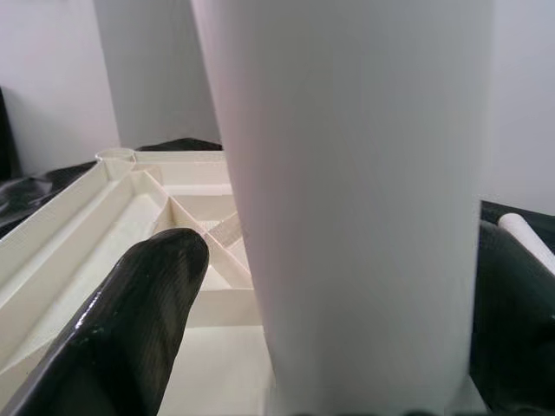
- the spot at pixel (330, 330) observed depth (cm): 6.1
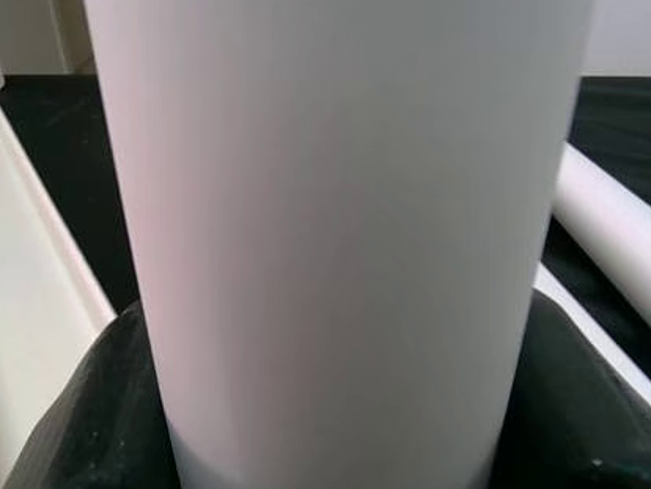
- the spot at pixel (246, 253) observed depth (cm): 5.1
